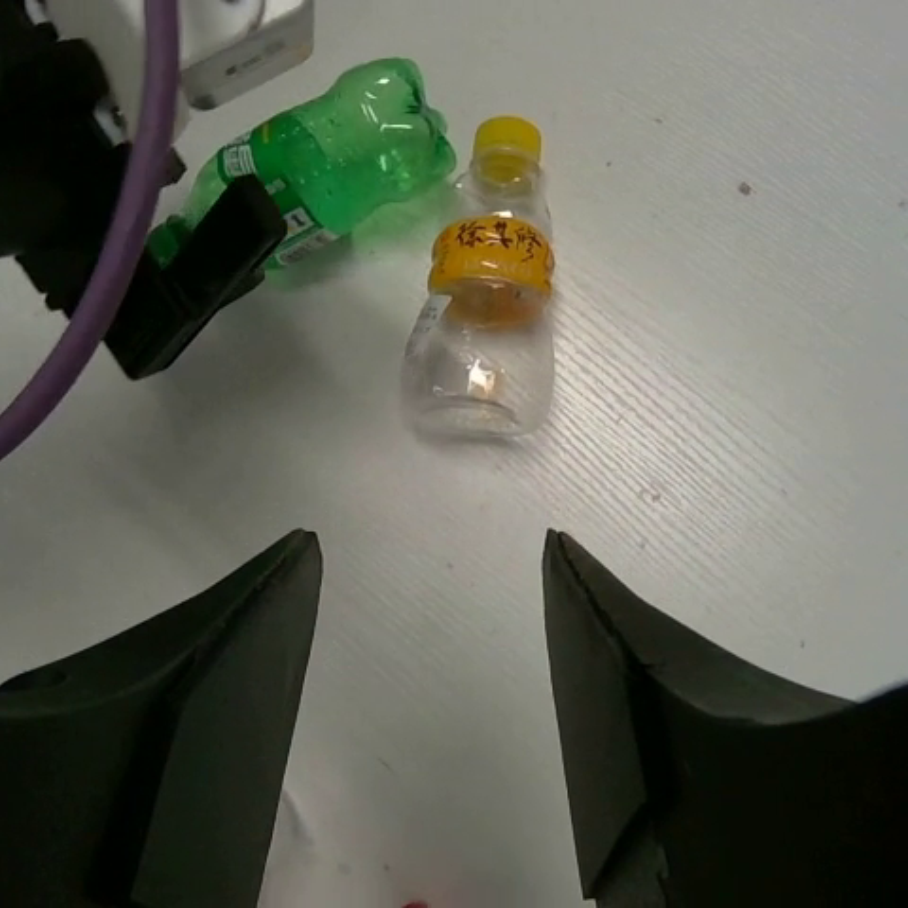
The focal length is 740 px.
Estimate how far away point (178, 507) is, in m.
0.38
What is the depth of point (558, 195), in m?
0.37
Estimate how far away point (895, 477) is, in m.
0.33
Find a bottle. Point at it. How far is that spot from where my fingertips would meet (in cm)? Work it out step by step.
Where the fingertips would meet: at (430, 547), depth ≈ 14.9 cm
Bottle: at (481, 349), depth ≈ 34.3 cm
Forward = object depth - fingertip depth = 34.3 - 14.9 = 19.4 cm
Right of the fingertips ≈ 1.5 cm
Down from the fingertips ≈ -7.0 cm
Straight-line distance = sqrt(forward^2 + right^2 + down^2) = sqrt(19.4^2 + 1.5^2 + (-7.0)^2) = 20.7 cm
